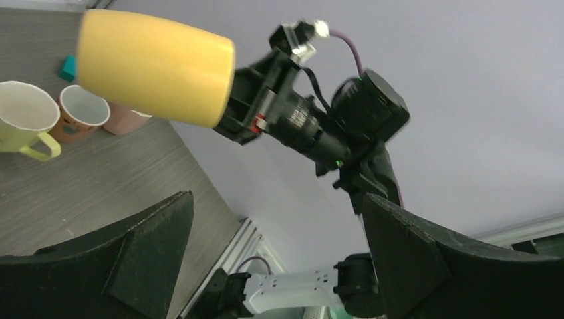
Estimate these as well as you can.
Compare the depth of point x=396, y=95 and point x=170, y=226; which is closer to the camera? Answer in a sentence.
=> Comparing how far point x=396, y=95 and point x=170, y=226 are from the camera, the nearer is point x=170, y=226.
What's the range from the camera to point x=387, y=95? [metres] Answer in a sentence.
=> Point x=387, y=95 has a depth from the camera of 0.286m.
I'm wondering how far point x=387, y=95 is from point x=170, y=226. [metres] Answer in a sentence.
=> Point x=170, y=226 and point x=387, y=95 sit about 0.245m from each other.
which is nearer, point x=181, y=197 or point x=134, y=164
Answer in a sentence.
=> Point x=181, y=197 and point x=134, y=164 differ in depth, and the closer of them is point x=181, y=197.
Please report the distance between the lens and point x=563, y=137. [metres] Answer in a sentence.
=> From where the picture was taken, point x=563, y=137 is about 0.599m away.
